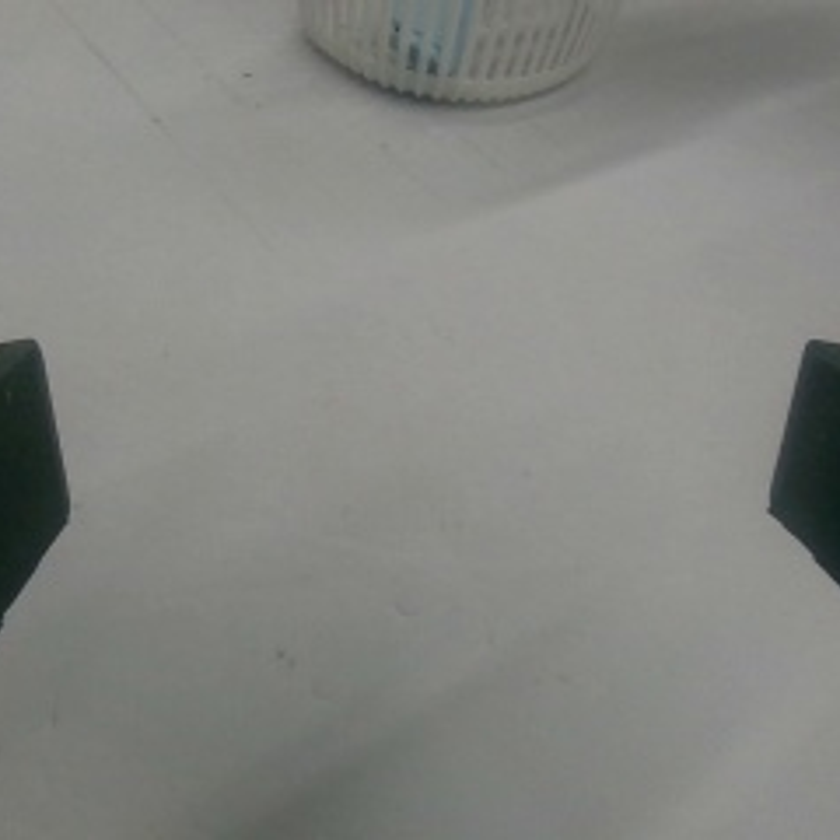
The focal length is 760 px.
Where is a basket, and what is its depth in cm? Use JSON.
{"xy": [460, 50], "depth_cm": 25.4}
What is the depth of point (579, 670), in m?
0.15
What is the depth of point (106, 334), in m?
0.19
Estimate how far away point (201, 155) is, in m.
0.24
